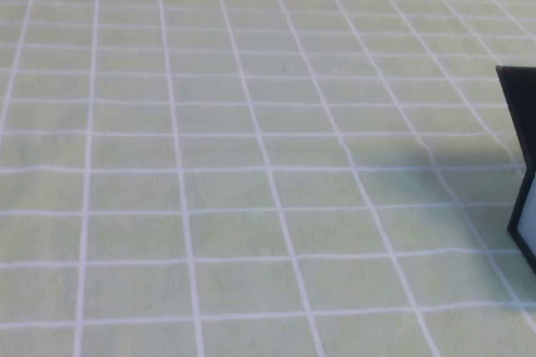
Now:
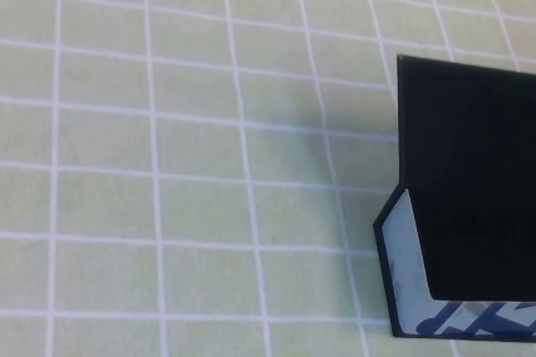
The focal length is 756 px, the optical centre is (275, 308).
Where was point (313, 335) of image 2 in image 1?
[472, 318]
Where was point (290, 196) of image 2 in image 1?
[415, 215]
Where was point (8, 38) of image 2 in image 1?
[131, 132]
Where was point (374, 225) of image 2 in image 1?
[509, 229]
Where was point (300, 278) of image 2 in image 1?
[444, 274]
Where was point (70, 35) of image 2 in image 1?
[186, 126]
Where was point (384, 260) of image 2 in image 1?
[529, 252]
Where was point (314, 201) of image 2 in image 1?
[440, 217]
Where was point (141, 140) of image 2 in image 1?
[261, 187]
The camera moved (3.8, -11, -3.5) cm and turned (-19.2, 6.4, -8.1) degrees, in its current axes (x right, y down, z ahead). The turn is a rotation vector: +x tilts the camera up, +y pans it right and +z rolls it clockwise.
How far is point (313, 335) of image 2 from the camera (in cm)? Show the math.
Same point in image 1: (472, 318)
Lens distortion: small
Corrected for the turn = (472, 318) rotated by (19.2, -6.4, 8.1) degrees = (406, 83)
Parallax in y = 83 - 335 = -252 px
Pixels from centre = 83 - 308 = -225 px
Depth = (focal length * move down - pixels from centre * move ahead) / parallax = (756 * (-11) - (-225) * (-3.5)) / (-252) = (-8316 - 787.5) / (-252) = -9103.5 / (-252) = 36.1 cm
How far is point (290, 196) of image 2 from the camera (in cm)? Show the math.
Same point in image 1: (415, 215)
Lens distortion: small
Corrected for the turn = (415, 215) rotated by (19.2, -6.4, 8.1) degrees = (370, -42)
Parallax in y = -42 - 196 = -238 px
Pixels from centre = -42 - 308 = -350 px
Depth = (focal length * move down - pixels from centre * move ahead) / parallax = (756 * (-11) - (-350) * (-3.5)) / (-238) = (-8316 - 1225) / (-238) = -9541 / (-238) = 40.1 cm
